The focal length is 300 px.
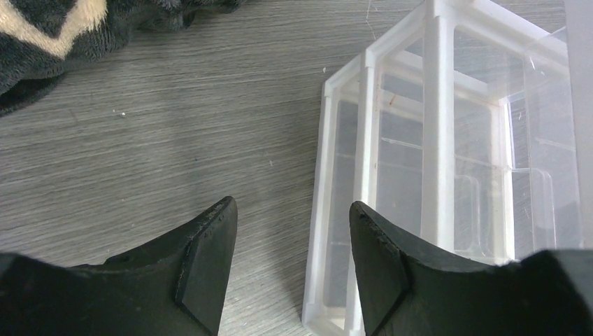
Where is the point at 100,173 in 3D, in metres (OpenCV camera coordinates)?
(-0.139, 0.002, 0.213)

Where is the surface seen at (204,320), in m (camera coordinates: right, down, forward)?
(-0.029, 0.048, 0.096)

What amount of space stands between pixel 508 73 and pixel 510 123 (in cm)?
6.8

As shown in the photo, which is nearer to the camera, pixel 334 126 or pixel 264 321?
pixel 264 321

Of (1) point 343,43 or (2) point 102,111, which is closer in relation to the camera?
(2) point 102,111

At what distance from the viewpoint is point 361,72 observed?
9.33 inches

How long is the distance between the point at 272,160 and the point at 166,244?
0.600 feet

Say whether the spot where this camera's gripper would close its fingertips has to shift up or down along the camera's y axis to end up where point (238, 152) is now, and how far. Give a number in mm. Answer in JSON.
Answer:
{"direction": "up", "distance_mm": 33}

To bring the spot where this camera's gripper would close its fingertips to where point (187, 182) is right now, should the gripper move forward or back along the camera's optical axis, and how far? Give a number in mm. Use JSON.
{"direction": "forward", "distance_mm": 86}

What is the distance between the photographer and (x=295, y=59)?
290mm

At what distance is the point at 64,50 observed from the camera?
152 mm

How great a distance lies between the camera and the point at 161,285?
0.214ft

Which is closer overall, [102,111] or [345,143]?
[102,111]

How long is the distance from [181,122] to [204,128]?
0.060ft

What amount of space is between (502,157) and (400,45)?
6.16 inches

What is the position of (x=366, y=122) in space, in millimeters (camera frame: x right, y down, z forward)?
(51, -35, 222)

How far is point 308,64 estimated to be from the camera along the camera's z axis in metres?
0.295

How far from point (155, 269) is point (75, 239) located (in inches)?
7.29

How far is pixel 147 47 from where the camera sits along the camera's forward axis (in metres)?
0.237

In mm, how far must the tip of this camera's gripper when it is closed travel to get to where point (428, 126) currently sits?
87

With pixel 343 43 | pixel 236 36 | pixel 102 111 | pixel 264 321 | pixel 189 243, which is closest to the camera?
pixel 189 243

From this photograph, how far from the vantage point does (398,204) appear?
0.973ft

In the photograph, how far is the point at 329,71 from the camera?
0.303 meters

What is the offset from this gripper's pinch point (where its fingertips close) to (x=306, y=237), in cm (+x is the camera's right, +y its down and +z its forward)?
(1.2, 4.3, 12.1)

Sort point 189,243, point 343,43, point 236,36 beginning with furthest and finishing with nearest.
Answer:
point 343,43
point 236,36
point 189,243

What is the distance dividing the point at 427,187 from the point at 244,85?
0.178 m

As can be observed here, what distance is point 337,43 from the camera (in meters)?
0.312
